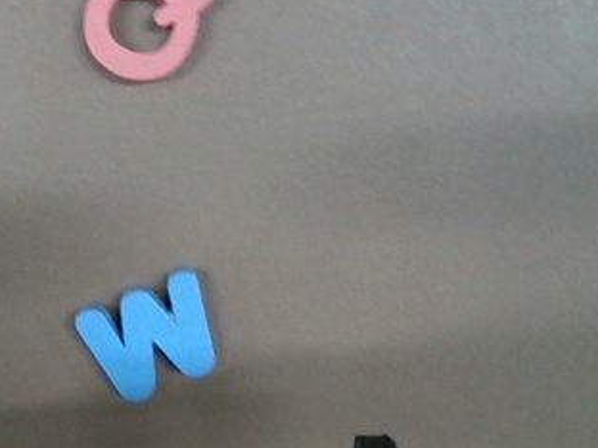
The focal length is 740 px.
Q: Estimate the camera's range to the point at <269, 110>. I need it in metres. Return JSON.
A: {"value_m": 0.221}
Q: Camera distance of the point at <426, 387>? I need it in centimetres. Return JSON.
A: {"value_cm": 24.2}
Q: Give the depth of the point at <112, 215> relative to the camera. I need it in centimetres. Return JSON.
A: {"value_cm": 21.8}
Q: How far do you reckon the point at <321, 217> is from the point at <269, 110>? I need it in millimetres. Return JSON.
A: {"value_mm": 36}
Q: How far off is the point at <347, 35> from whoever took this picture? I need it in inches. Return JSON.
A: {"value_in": 8.7}
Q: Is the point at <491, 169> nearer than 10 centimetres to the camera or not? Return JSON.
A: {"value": false}
